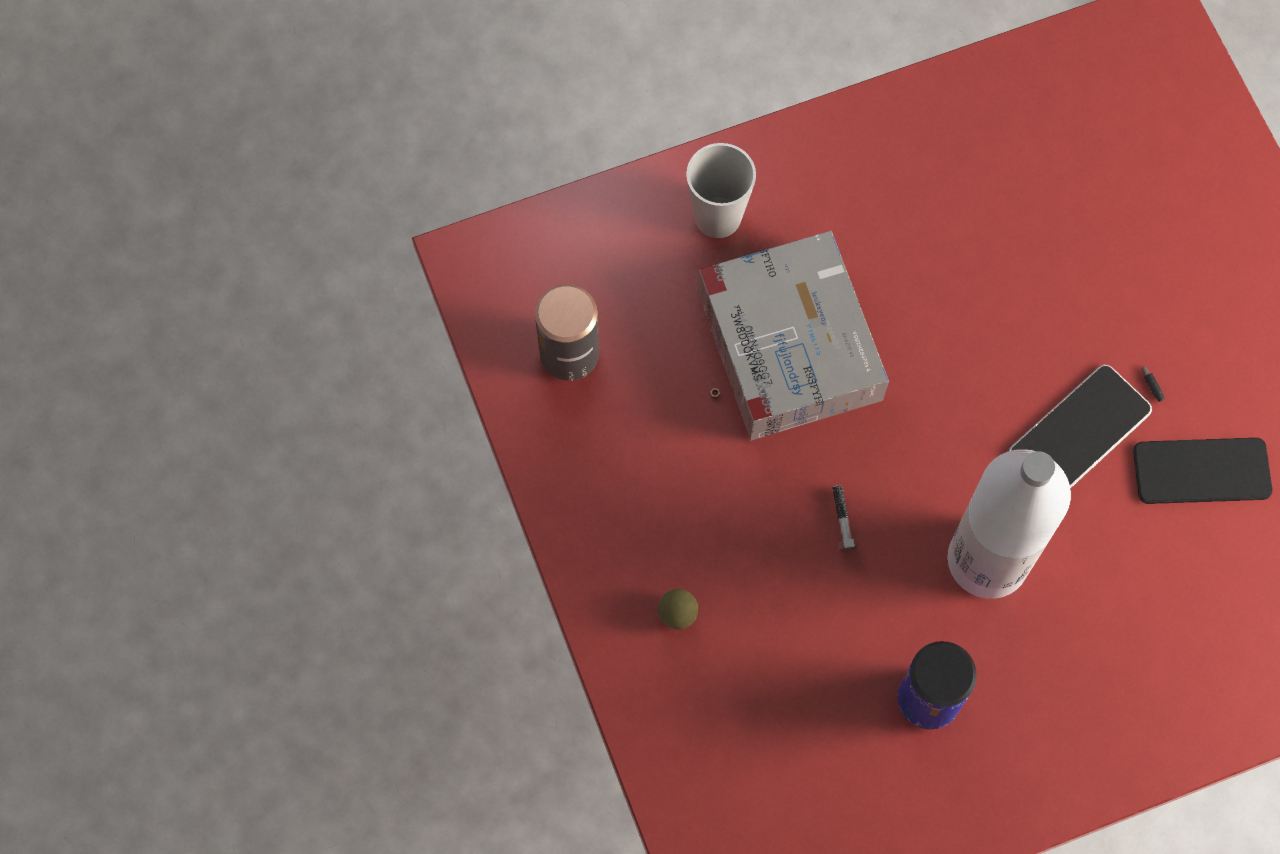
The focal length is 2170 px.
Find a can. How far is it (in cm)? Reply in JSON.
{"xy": [936, 685], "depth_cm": 214.9}
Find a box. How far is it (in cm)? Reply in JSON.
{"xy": [791, 335], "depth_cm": 233.9}
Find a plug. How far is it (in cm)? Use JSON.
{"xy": [1153, 384], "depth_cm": 237.5}
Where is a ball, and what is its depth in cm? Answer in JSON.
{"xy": [677, 609], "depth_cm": 225.7}
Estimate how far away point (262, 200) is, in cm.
344.7
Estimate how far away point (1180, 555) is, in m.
2.320
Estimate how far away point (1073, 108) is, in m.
2.500
